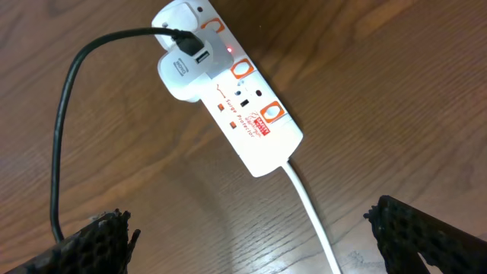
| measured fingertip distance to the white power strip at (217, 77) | 0.17 meters |
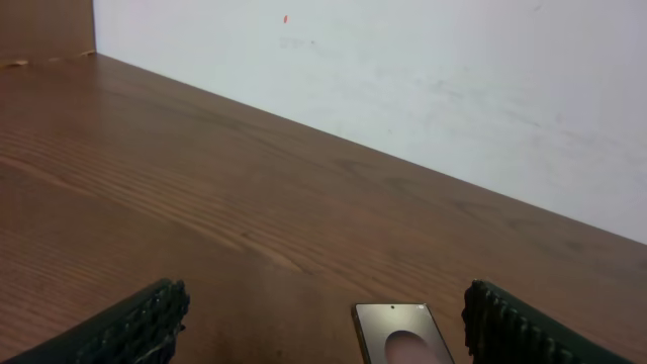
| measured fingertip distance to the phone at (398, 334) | 0.22 meters |
